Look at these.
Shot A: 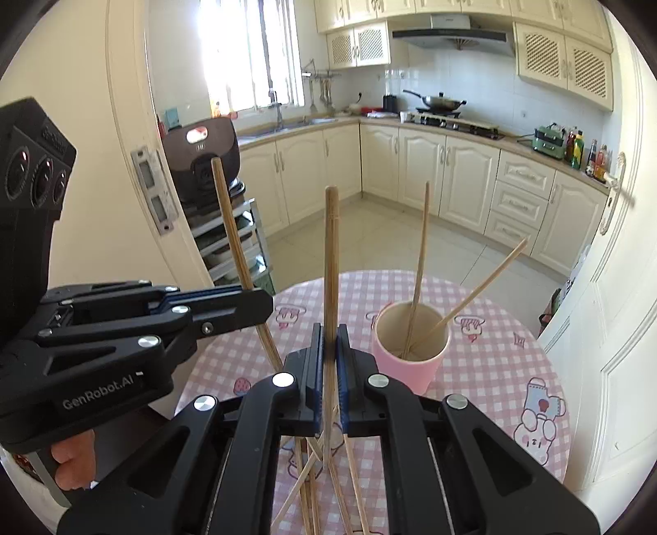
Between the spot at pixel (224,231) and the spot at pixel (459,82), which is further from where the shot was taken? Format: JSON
{"estimate": "spot at pixel (459,82)"}
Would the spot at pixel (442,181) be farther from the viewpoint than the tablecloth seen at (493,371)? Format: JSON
{"estimate": true}
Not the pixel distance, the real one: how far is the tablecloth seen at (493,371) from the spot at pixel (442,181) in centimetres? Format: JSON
{"estimate_cm": 170.7}
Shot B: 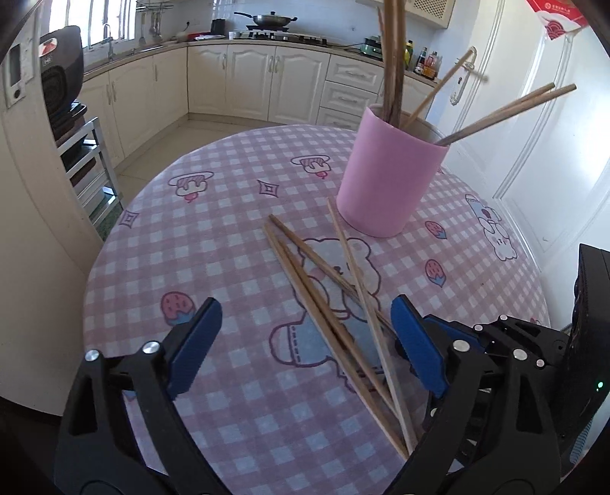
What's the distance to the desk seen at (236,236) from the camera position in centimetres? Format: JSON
{"estimate_cm": 19.7}
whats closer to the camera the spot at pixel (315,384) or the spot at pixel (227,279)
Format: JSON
{"estimate": "spot at pixel (315,384)"}
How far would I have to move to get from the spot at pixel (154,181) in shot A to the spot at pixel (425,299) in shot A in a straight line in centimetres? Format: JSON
{"estimate_cm": 46.7}
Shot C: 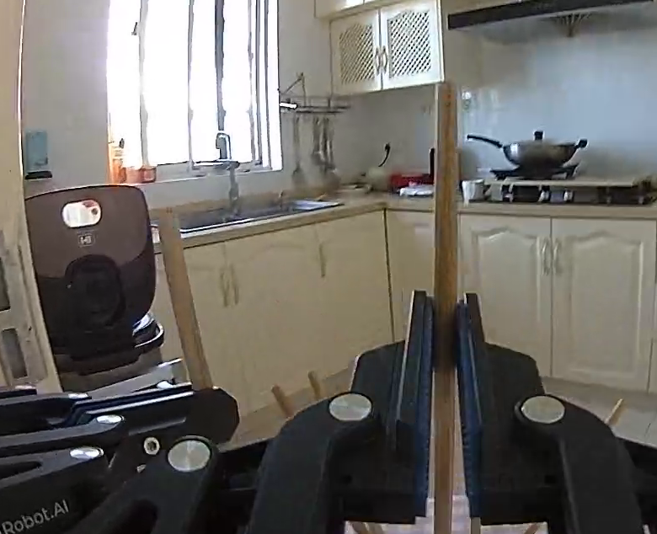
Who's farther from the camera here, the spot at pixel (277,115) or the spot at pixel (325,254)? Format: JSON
{"estimate": "spot at pixel (277,115)"}
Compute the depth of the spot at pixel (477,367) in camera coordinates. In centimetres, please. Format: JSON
{"estimate_cm": 9.1}
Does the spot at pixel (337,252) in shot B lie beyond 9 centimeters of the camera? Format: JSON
{"estimate": true}
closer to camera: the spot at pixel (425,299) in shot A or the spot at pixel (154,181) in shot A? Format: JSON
{"estimate": "spot at pixel (154,181) in shot A"}
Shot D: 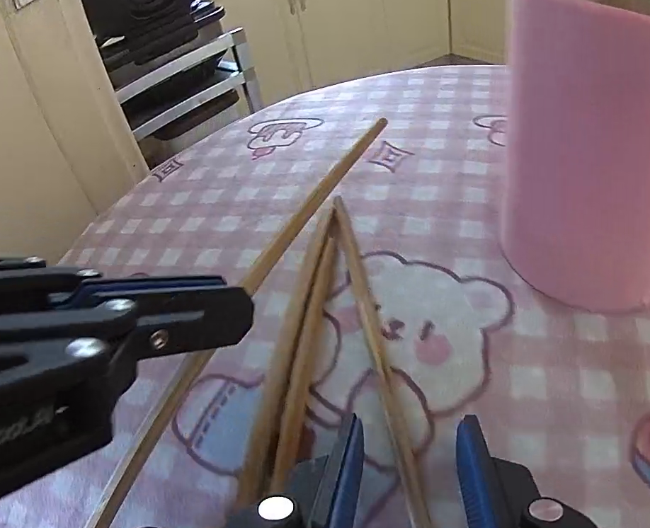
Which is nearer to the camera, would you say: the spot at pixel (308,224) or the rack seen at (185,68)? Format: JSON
{"estimate": "spot at pixel (308,224)"}
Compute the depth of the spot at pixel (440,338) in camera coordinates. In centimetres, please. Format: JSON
{"estimate_cm": 14.5}
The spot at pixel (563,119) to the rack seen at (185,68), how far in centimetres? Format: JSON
{"estimate_cm": 80.4}
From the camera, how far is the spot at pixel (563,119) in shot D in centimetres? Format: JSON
{"estimate_cm": 10.3}
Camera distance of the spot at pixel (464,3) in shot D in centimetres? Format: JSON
{"estimate_cm": 176.3}
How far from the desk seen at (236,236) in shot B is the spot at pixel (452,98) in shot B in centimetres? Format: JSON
{"estimate_cm": 84.9}
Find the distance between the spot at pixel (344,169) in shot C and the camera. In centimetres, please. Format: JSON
{"estimate_cm": 288.5}
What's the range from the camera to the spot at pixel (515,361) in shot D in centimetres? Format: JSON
{"estimate_cm": 13.2}
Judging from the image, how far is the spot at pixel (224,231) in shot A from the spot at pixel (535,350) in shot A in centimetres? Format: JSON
{"estimate_cm": 99.4}
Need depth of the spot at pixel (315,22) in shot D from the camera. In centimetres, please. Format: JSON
{"estimate_cm": 151.6}
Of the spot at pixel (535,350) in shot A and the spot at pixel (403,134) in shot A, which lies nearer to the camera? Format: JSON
{"estimate": "spot at pixel (535,350) in shot A"}
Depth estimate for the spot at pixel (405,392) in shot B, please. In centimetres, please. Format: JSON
{"estimate_cm": 13.0}
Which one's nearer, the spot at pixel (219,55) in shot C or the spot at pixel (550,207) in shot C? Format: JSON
{"estimate": "spot at pixel (550,207) in shot C"}
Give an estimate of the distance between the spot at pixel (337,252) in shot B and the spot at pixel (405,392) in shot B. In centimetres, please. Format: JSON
{"estimate_cm": 13.0}
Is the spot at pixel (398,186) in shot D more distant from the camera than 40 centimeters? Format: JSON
{"estimate": false}
